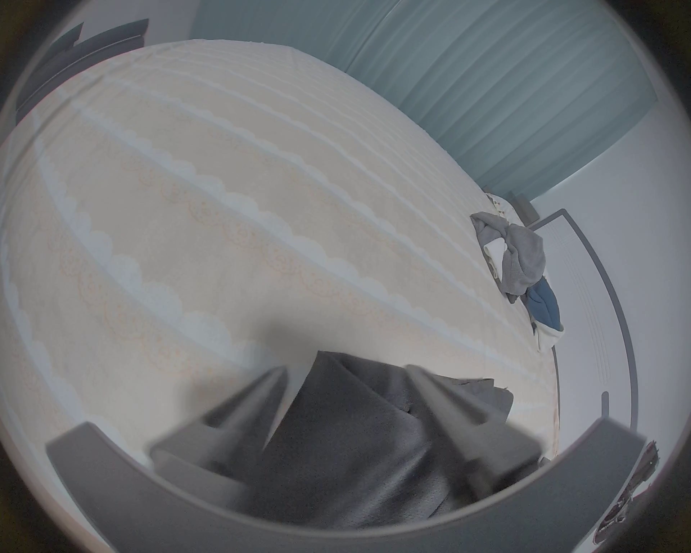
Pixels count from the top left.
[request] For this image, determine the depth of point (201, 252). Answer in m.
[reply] about 0.089 meters
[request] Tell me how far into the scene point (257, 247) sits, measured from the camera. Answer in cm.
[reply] about 10.9 centimeters
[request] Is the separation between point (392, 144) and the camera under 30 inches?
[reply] yes
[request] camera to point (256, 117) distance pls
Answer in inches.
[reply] about 6.3 inches
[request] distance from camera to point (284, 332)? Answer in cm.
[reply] about 9.9 centimeters
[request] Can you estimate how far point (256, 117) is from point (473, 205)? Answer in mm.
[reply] about 632 millimeters
